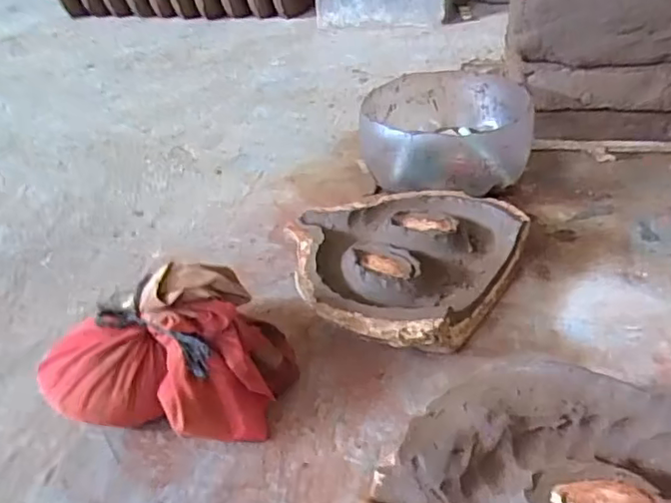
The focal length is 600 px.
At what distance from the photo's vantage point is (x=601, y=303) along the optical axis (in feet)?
2.144

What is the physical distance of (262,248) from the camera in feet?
2.615

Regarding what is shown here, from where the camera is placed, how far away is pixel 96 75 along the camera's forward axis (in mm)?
1449

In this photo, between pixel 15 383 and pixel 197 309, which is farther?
pixel 15 383

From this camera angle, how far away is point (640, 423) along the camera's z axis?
1.472 feet

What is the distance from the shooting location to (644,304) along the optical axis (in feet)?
2.107

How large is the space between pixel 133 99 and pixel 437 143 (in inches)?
31.62

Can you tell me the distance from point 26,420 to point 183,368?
0.192 metres

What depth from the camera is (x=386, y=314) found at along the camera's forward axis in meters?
0.580

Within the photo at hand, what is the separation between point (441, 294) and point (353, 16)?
120.0 cm

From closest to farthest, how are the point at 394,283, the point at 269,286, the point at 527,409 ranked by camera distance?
the point at 527,409 < the point at 394,283 < the point at 269,286

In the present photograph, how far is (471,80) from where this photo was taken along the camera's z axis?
90.1 cm

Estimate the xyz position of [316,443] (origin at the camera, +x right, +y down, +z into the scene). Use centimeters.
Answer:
(-1.8, 17.6, 54.8)

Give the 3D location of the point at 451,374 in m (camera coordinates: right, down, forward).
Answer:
(0.115, 0.122, 0.591)

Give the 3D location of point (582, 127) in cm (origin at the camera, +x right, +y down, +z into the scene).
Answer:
(37.4, -18.8, 90.3)

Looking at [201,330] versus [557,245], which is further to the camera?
[557,245]

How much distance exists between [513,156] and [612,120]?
0.766 feet

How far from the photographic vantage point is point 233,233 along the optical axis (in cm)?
83.2

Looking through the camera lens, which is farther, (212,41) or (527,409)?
(212,41)

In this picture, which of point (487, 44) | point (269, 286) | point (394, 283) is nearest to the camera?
point (394, 283)

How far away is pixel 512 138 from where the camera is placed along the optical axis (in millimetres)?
747

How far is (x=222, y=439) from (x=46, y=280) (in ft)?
1.258

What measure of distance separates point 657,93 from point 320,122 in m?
0.559
